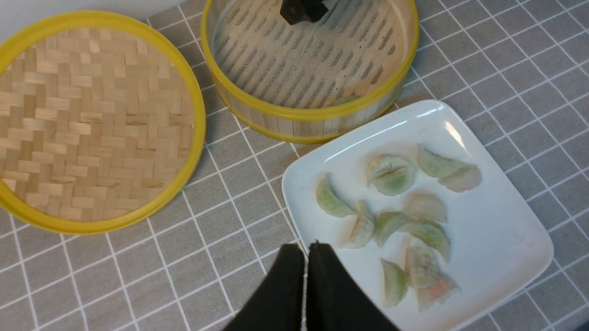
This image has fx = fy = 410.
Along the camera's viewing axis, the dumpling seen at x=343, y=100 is 49.6cm out.
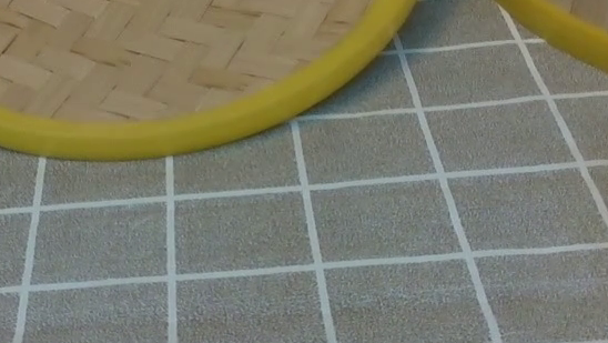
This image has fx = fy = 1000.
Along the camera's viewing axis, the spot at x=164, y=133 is 36.0cm out.
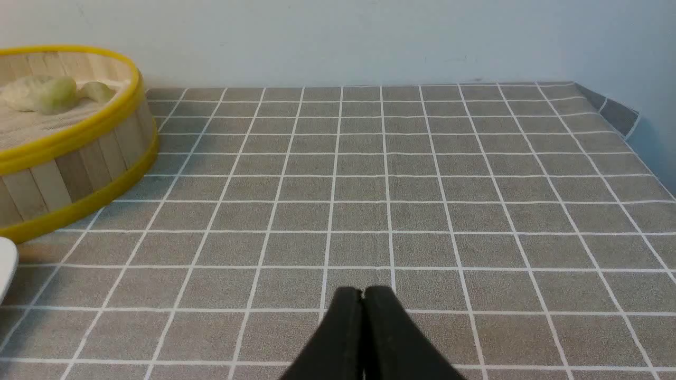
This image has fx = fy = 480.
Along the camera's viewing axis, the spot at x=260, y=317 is 30.3cm out.
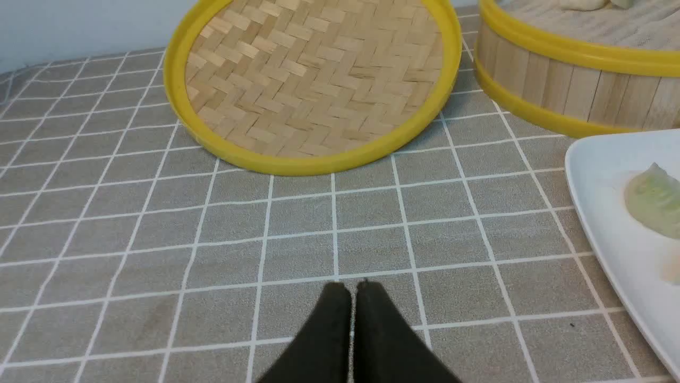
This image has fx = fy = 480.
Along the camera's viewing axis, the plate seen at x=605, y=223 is 29.1cm out.
